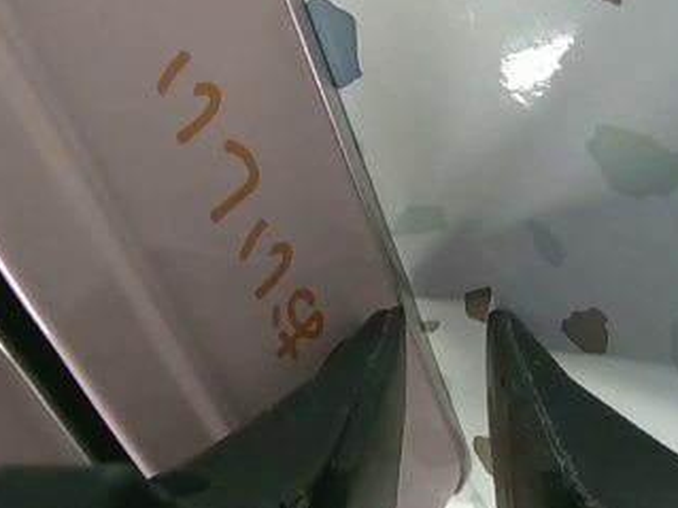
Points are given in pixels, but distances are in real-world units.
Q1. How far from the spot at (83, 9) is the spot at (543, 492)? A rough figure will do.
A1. Approximately 8cm

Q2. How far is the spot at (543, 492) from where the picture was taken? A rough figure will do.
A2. Approximately 8cm

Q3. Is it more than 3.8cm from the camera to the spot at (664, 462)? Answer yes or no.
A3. Yes

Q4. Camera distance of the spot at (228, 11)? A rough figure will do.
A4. Approximately 12cm

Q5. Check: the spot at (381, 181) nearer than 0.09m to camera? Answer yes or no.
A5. No

